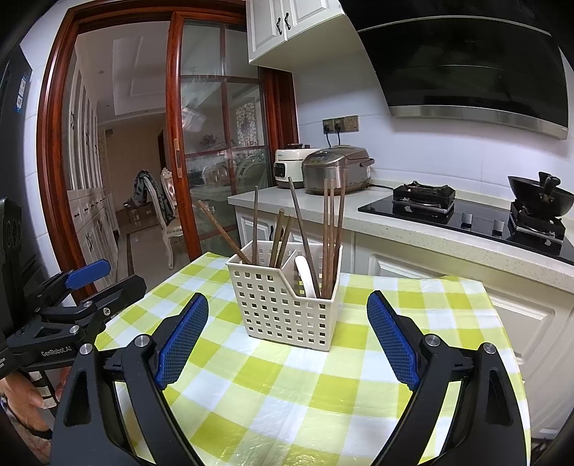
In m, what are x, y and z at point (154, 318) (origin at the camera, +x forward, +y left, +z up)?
(0.391, 0.288, -0.176)

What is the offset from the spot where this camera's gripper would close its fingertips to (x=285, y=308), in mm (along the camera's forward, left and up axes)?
(162, 6, -60)

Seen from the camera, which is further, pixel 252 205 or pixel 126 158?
pixel 126 158

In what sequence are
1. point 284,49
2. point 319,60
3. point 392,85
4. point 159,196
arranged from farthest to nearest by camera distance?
point 159,196
point 319,60
point 284,49
point 392,85

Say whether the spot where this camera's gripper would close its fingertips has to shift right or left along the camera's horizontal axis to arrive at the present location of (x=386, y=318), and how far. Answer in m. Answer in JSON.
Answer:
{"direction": "right", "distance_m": 0.047}

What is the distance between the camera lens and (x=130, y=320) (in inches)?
14.96

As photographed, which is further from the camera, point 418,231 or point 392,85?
point 392,85

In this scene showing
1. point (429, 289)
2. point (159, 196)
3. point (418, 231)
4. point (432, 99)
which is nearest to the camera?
point (429, 289)

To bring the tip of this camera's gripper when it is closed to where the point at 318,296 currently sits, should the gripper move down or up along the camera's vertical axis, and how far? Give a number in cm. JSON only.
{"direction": "down", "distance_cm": 5.3}

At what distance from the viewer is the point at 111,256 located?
207.9 centimetres

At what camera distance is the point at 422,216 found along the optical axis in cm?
56.2

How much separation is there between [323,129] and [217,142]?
2.169ft

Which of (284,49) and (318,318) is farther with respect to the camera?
(284,49)

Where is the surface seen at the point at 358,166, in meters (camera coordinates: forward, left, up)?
(0.924, -0.313, 0.315)

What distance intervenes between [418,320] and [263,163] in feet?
4.668

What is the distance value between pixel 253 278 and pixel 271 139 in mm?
1367

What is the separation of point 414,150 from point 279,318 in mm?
1021

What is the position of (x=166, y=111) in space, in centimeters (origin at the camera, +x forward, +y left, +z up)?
(94.7, 67.2, 69.7)

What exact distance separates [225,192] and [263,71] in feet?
3.022

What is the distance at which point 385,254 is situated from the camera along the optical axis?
59.0cm

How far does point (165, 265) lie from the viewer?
2.324 meters

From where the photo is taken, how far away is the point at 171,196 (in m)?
2.817

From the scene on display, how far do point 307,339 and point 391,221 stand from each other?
41.3 centimetres

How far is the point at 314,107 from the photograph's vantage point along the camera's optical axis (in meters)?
1.257

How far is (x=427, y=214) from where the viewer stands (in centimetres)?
58.0

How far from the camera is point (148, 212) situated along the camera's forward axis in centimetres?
475.1

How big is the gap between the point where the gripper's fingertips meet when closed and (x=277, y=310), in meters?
0.186
